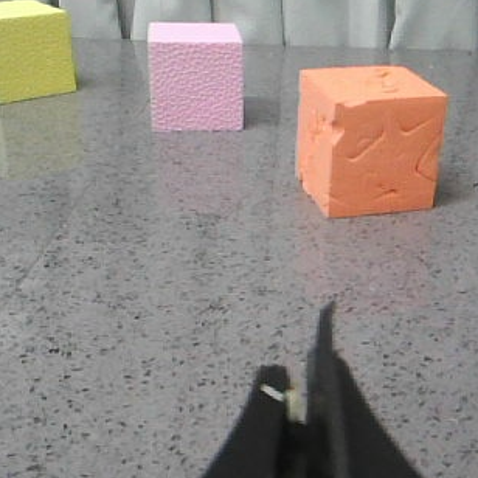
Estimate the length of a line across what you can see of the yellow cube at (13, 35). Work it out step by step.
Real size ≈ 7.5 cm
Endpoints: (10, 0), (20, 100)
Size in pixels = √((20 - 10)² + (100 - 0)²) = 100 px
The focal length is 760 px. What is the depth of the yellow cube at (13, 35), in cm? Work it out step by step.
Depth = focal length × real size / size in pixels = 760 × 7.5 / 100 = 57.0 cm
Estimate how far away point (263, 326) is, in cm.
29.6
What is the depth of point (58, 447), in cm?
23.4
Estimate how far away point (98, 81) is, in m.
0.609
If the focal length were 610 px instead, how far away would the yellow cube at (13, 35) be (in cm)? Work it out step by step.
Depth = focal length × real size / size in pixels = 610 × 7.5 / 100 = 45.8 cm
